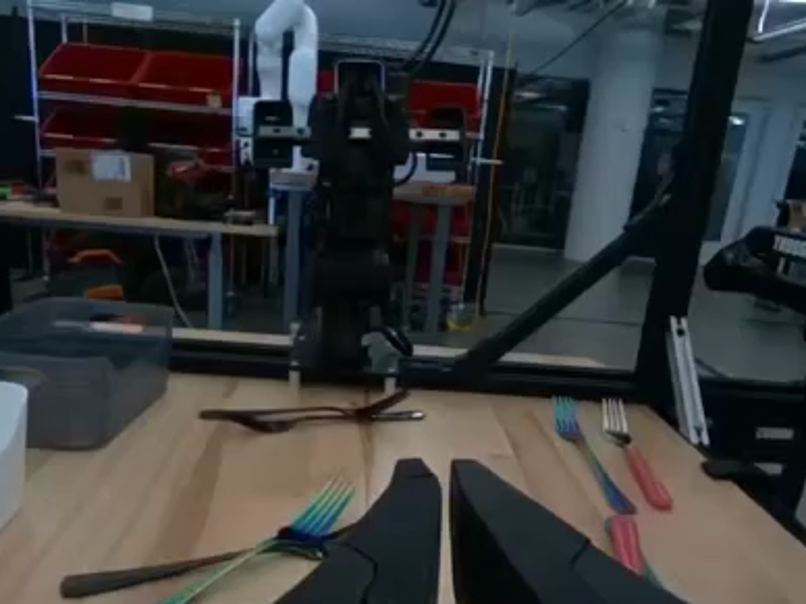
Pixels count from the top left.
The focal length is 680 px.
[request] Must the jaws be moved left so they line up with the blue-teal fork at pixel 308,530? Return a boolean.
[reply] true
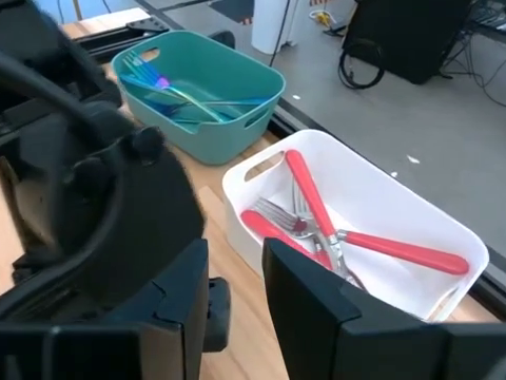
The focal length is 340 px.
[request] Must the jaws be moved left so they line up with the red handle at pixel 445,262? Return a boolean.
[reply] false
